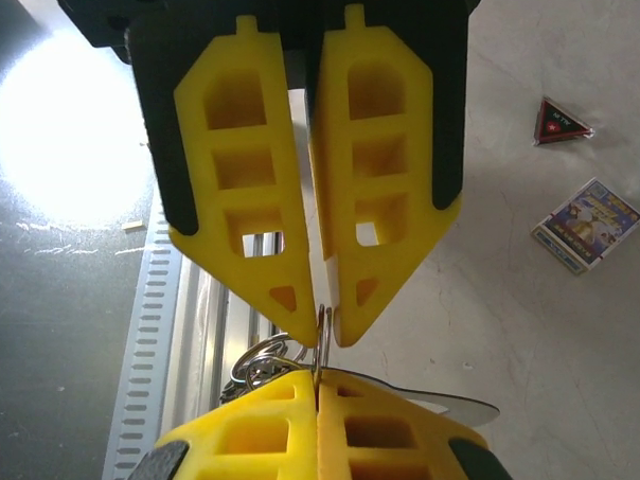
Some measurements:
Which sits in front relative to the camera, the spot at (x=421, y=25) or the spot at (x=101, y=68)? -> The spot at (x=421, y=25).
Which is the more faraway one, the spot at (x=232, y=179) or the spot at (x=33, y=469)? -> The spot at (x=33, y=469).
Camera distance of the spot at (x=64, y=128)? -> About 46.7 cm.
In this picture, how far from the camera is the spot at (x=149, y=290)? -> About 38.9 cm.
